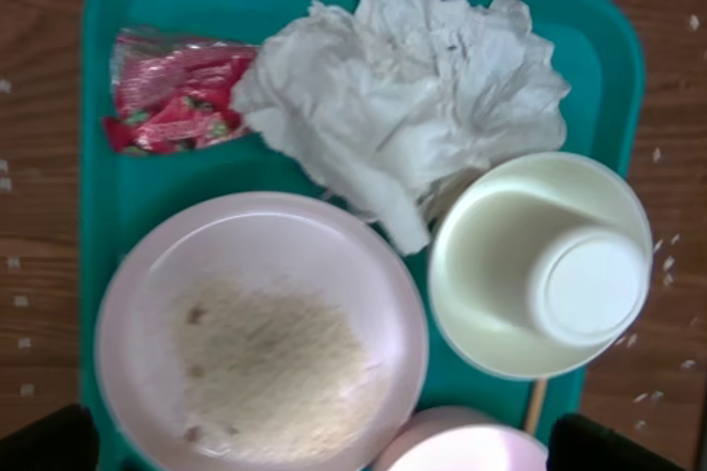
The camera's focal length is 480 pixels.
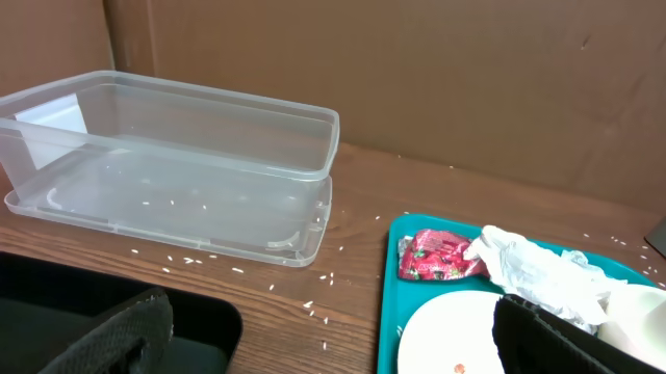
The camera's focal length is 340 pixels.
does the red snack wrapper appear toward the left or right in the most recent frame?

right

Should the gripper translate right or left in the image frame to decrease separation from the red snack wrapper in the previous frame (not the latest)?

left

